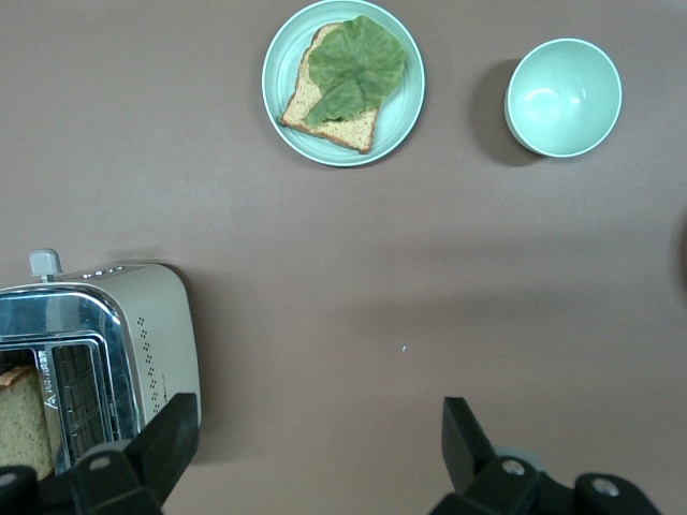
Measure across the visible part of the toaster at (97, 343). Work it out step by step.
True size ≈ 17.0 cm
Edge pixels: (36, 366), (189, 310)
Size in the image = √((189 − 36)² + (366 − 310)²) = 163 px
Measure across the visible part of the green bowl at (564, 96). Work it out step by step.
True size ≈ 13.3 cm
Edge pixels: (563, 39), (563, 157)
Size in the image = 157 − 39 = 118 px
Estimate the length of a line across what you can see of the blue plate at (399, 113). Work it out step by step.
True size ≈ 20.0 cm
Edge pixels: (262, 83), (424, 83)
Size in the image = 424 − 262 = 162 px
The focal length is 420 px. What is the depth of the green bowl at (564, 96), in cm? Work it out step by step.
Depth = focal length × true size ÷ size in the image = 420 × 13.3 ÷ 118 = 47.3 cm
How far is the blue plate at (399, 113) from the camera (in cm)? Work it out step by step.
Depth = focal length × true size ÷ size in the image = 420 × 20.0 ÷ 162 = 51.9 cm
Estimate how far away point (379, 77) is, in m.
0.501
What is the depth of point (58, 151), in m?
0.531
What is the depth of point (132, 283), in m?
0.433
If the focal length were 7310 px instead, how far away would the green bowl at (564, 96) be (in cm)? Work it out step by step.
Depth = focal length × true size ÷ size in the image = 7310 × 13.3 ÷ 118 = 823.9 cm
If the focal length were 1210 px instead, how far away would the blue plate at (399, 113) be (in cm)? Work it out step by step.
Depth = focal length × true size ÷ size in the image = 1210 × 20.0 ÷ 162 = 149.4 cm
